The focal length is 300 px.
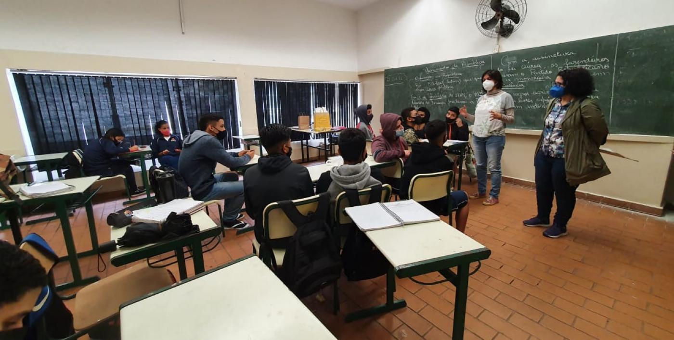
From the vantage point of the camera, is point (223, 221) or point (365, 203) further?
point (223, 221)

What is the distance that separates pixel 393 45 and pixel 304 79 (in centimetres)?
191

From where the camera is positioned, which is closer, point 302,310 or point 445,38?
point 302,310

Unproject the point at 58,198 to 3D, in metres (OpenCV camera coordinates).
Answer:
(-1.81, 0.19, 1.94)

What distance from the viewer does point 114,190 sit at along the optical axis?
446 cm

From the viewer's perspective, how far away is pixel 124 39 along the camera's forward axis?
430 centimetres

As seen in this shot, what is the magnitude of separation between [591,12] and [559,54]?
1.60 ft

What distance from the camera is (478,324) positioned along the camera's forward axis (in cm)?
170

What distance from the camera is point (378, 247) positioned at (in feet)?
3.87

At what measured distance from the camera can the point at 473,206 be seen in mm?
3506

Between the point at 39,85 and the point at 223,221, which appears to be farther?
the point at 39,85

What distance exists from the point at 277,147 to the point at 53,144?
4.02 metres

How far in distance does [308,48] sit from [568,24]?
4.34 meters

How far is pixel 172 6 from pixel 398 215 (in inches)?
199

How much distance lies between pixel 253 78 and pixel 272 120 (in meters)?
0.89

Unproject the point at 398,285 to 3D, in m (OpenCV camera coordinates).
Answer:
(0.43, 0.81, 2.09)

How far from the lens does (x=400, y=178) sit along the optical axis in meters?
2.80

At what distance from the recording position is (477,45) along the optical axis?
4512mm

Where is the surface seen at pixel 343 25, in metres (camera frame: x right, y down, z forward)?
(0.15, -3.19, 6.59)

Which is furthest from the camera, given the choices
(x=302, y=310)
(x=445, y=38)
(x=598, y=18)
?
(x=445, y=38)

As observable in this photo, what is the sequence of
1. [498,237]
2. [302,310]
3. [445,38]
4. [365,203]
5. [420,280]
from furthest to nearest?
[445,38] > [498,237] > [420,280] > [365,203] > [302,310]

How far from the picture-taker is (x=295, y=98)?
6.23m

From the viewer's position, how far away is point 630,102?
319cm
